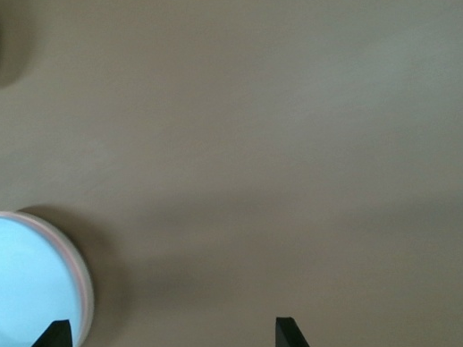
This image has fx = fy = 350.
The left/right displacement of the light blue plate @ (11, 277) relative to the tool tip is 20 centimetres to the left.
The axial distance from the jaws to the light blue plate @ (11, 277) is 23 centimetres.
